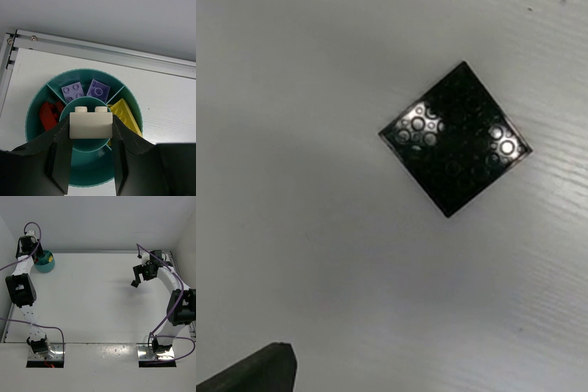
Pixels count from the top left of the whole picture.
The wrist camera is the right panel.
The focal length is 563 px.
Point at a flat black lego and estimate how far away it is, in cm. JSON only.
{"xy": [456, 139], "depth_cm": 24.4}
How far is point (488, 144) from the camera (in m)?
0.244
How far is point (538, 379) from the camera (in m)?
0.277
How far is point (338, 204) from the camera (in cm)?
25.2
